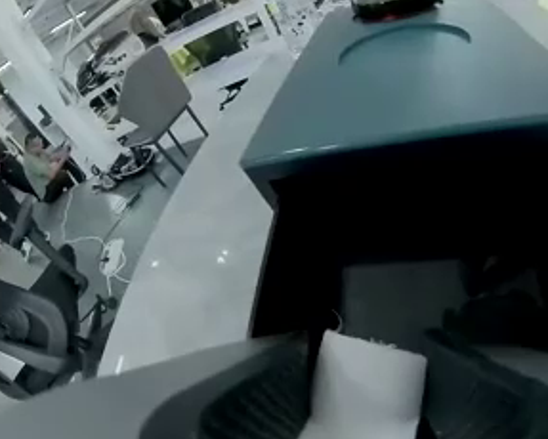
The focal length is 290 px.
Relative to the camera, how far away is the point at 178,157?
7.991 ft

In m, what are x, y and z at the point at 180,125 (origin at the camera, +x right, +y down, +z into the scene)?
(-0.958, -0.911, 2.865)

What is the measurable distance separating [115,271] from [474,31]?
2058 mm

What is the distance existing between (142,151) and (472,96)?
2.832 metres

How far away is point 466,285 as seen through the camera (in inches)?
5.27

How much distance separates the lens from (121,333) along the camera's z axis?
26.0 cm

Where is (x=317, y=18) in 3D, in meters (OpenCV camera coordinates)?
(0.056, -0.342, 0.424)

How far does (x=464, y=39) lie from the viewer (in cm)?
12.0

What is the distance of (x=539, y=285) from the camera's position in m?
0.109

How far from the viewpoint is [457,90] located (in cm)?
9.5

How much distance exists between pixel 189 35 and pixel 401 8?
2.059 meters

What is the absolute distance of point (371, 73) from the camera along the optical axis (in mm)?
132

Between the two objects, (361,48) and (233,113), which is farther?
(233,113)

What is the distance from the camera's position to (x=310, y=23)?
42.3 cm

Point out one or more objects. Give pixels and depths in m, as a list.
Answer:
- open dark teal box (417, 98): 0.104 m

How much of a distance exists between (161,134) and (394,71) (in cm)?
176.4

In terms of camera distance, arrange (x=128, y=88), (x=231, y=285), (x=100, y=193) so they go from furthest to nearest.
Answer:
(x=100, y=193), (x=128, y=88), (x=231, y=285)
